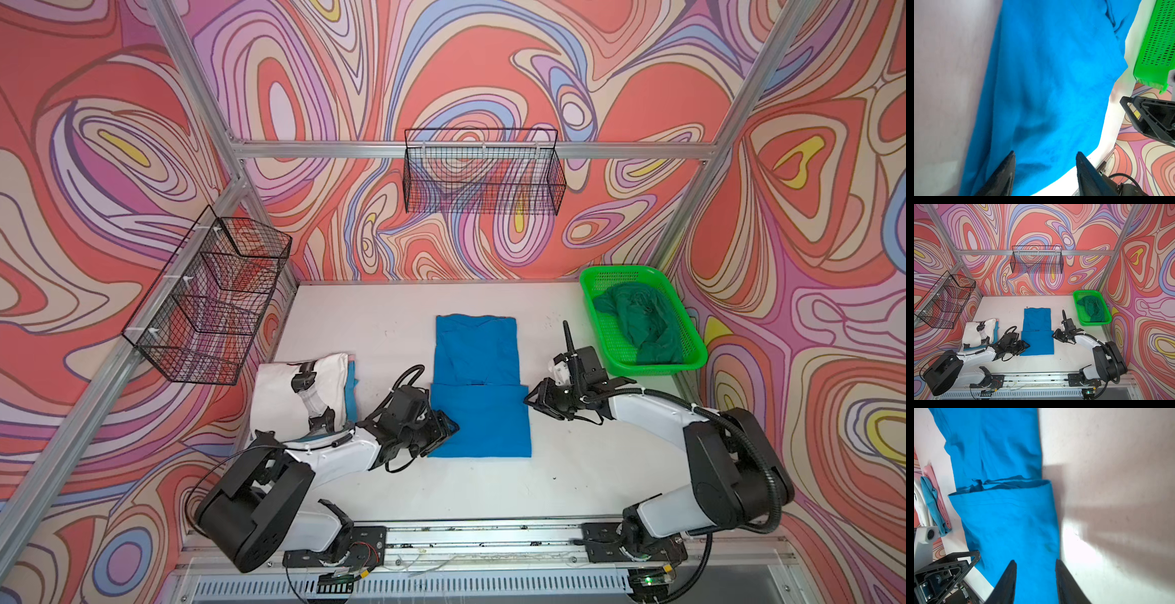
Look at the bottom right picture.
tip-to-shirt at (1005,514) offset	Left 3.6 cm, then up 0.7 cm, then forward 6.3 cm
the pink cloth at (942,506) forward separation from the jaw tips along the tool axis	29.2 cm
lateral move to align with the pink cloth at (942,506)	Left 31.7 cm
